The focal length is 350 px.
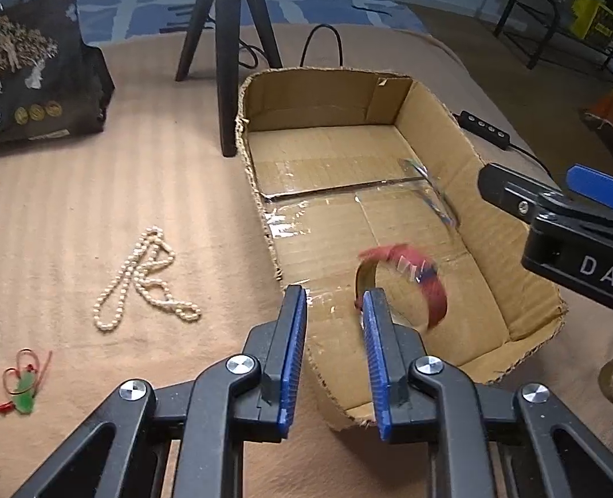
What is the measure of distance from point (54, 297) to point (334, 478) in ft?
0.72

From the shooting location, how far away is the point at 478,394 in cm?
7.0

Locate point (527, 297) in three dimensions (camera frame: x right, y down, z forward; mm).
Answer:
(160, 40, 220)

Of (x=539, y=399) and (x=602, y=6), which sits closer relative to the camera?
(x=539, y=399)

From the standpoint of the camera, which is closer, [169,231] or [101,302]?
[101,302]

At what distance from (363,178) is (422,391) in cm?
23.7

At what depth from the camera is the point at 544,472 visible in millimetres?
45

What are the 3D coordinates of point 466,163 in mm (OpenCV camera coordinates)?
(132, -69, 265)

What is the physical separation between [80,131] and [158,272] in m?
0.17

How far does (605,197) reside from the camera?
15.1cm

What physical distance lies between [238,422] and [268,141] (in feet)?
0.86

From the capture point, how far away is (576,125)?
113.3 cm

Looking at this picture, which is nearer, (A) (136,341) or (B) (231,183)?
(A) (136,341)

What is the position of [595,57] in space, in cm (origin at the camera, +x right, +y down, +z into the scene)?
(230.0, -145.6, 178.5)

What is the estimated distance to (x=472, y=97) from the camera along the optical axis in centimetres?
42.3

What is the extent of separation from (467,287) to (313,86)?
21.3cm

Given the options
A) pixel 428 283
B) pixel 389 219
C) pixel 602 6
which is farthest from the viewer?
pixel 602 6

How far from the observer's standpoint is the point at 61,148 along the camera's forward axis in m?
0.27

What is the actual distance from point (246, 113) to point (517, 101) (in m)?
1.28

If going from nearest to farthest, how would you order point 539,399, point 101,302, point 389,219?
point 539,399
point 101,302
point 389,219

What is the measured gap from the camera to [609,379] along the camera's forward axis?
0.22m

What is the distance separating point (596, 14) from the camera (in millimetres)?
1105

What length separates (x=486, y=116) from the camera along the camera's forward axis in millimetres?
403
